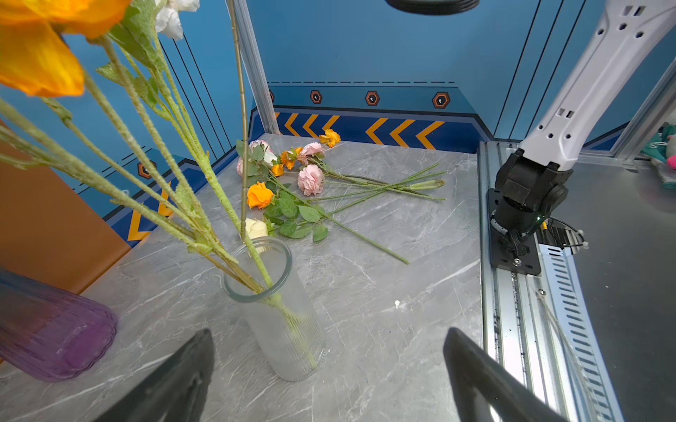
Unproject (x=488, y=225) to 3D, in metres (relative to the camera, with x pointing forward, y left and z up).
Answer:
(0.472, -0.316, -0.036)

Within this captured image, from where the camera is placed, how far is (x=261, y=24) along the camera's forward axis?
0.734 m

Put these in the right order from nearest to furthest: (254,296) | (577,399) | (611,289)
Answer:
(254,296)
(577,399)
(611,289)

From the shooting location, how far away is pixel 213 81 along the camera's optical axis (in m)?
0.709

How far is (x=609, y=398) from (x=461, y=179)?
40.8cm

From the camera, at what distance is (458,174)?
1.949 ft

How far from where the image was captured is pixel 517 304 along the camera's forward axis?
36.6 centimetres

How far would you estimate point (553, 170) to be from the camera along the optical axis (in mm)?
343

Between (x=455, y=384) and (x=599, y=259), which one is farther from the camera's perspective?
(x=599, y=259)

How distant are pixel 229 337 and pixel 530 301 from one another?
0.476 meters

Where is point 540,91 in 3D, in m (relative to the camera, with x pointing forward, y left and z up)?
(0.566, -0.506, 0.257)

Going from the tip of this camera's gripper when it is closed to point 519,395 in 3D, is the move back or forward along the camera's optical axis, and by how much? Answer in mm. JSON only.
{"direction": "back", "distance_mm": 32}

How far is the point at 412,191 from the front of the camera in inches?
22.40

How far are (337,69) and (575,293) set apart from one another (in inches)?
28.46

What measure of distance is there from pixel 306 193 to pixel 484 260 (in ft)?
1.294

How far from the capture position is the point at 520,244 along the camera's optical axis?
0.419 metres

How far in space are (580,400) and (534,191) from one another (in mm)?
251

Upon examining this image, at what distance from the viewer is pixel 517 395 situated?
0.204 ft

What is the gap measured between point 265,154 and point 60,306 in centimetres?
48.7

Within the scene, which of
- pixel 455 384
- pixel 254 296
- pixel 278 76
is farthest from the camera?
pixel 278 76

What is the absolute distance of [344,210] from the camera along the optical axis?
551 mm

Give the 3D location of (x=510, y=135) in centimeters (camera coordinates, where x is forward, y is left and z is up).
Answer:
(64.7, -49.5, 18.1)

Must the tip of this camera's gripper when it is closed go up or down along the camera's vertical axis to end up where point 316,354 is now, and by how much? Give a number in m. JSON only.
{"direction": "down", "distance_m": 0.141}

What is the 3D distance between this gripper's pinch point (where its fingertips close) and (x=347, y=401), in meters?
0.283

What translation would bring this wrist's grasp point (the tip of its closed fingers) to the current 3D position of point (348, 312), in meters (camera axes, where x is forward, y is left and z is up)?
(0.293, -0.032, -0.111)

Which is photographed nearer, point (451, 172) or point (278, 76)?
point (451, 172)

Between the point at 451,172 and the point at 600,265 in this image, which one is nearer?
the point at 600,265
